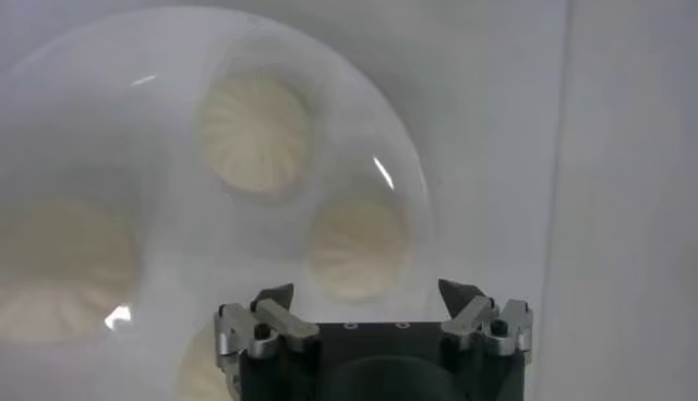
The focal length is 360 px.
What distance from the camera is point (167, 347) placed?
25.1 centimetres

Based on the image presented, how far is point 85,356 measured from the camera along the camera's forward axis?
9.08 inches

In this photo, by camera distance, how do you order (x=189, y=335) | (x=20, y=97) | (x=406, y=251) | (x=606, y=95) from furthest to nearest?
(x=606, y=95) > (x=406, y=251) > (x=189, y=335) > (x=20, y=97)

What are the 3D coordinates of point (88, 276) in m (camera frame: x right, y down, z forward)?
(-0.170, 0.046, 0.231)

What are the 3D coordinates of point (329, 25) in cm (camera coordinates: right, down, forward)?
(-1.9, -14.9, 30.0)

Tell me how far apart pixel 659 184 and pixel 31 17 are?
616 mm

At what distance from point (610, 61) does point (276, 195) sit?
407 mm

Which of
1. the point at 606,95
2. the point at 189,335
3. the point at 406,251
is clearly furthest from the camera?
the point at 606,95

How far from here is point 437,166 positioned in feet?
1.141

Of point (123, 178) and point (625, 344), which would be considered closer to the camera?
point (123, 178)

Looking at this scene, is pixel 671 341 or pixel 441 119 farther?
pixel 671 341

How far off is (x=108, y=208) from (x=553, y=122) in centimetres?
44.1

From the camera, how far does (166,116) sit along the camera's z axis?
0.801 ft

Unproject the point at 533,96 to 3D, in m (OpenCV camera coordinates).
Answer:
(0.202, -0.121, 0.401)

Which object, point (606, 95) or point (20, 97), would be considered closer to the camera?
point (20, 97)

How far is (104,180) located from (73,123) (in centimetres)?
3.8

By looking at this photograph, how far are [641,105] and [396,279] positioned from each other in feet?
1.214

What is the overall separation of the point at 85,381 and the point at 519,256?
1.300 feet

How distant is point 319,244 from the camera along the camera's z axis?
0.963ft

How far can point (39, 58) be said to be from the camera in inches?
8.38

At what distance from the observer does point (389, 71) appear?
32.5cm

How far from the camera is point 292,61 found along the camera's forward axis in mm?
273

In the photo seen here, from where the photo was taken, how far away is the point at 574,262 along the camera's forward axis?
403 millimetres
